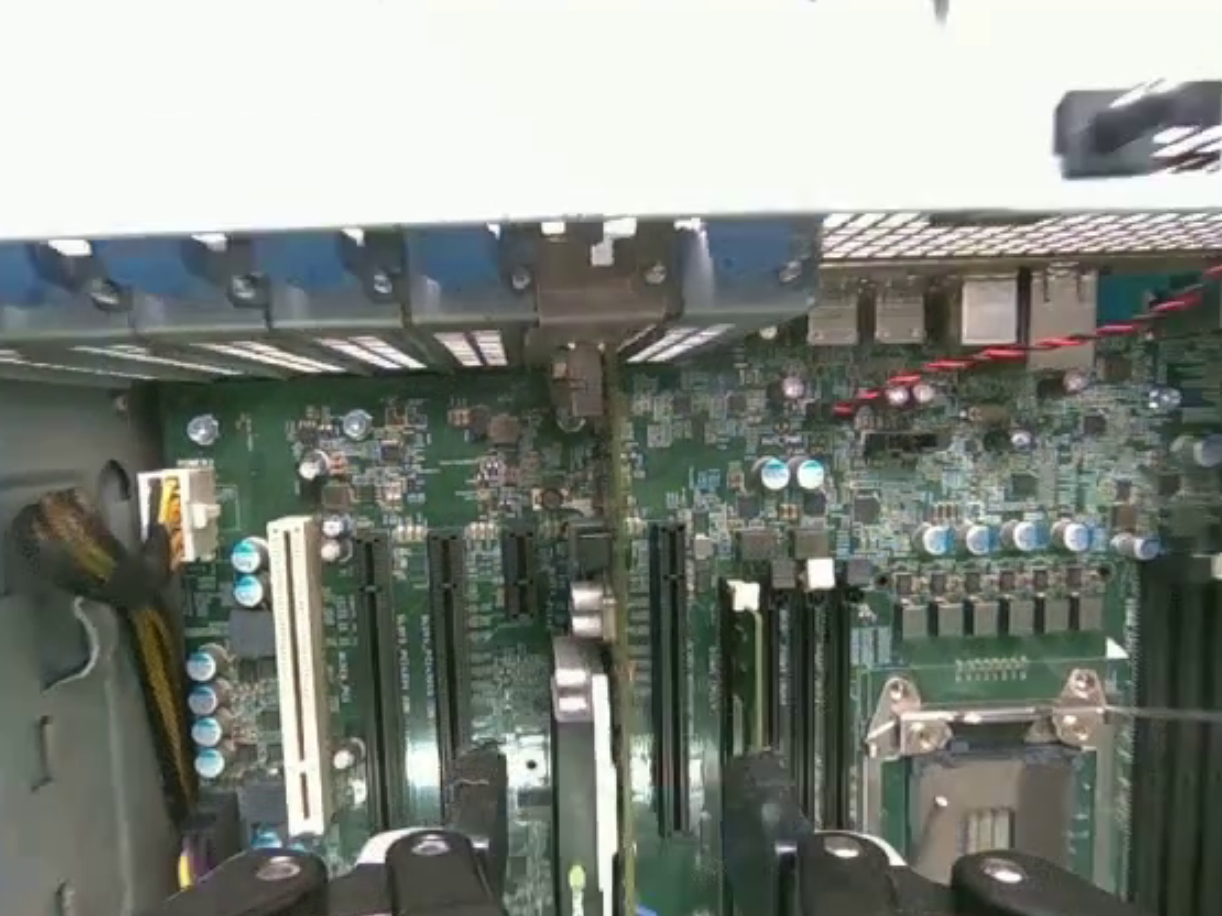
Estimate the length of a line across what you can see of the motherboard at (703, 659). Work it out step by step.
Physical size ≈ 27.4 cm
Edge pixels: (195, 718), (1138, 610)
Size in pixels = √((1138 − 195)² + (718 − 610)²) = 949 px
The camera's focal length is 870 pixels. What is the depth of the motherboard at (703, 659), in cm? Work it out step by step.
Distance from the camera = focal length × physical size / size in pixels = 870 × 27.4 / 949 = 25.1 cm
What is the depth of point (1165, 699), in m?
0.26
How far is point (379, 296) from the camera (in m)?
0.13
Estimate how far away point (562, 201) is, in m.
0.09
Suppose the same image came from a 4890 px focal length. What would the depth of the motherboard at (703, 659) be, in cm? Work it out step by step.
Distance from the camera = focal length × physical size / size in pixels = 4890 × 27.4 / 949 = 141.2 cm
